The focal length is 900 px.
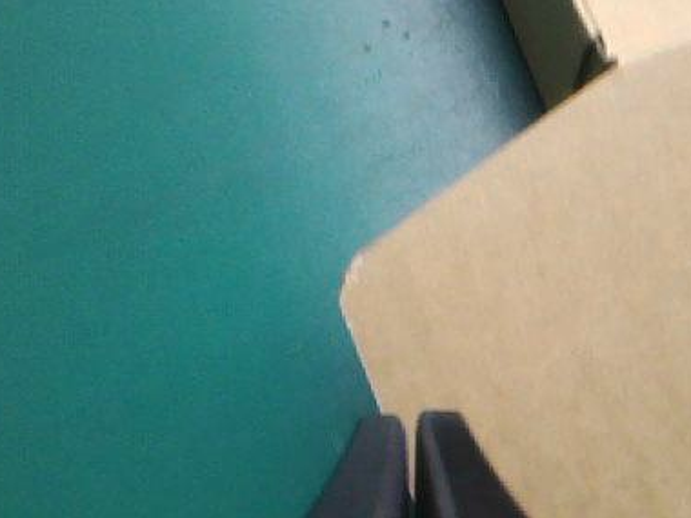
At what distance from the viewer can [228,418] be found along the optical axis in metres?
0.337

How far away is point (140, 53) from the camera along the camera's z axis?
38.2 cm

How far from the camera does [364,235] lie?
347mm

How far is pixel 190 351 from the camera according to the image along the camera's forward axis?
1.134ft

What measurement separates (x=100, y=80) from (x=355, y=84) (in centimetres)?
10.7

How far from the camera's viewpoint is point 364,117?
359 millimetres

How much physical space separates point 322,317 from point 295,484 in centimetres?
6.1

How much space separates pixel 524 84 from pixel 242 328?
14.6 cm

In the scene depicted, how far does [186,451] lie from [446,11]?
20.1cm

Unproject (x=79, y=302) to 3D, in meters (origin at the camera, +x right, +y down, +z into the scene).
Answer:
(-0.103, 0.017, 0.357)

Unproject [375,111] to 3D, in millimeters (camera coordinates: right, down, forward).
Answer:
(12, -59, 359)

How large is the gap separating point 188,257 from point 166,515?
0.096 meters

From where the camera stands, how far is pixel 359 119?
1.179 ft

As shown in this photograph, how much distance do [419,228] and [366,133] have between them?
0.112m

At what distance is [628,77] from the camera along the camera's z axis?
24.5cm

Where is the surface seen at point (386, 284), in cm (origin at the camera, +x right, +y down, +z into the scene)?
(1.2, 0.7, 25.6)

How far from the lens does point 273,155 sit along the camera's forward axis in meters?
0.361

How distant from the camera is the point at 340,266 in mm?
345
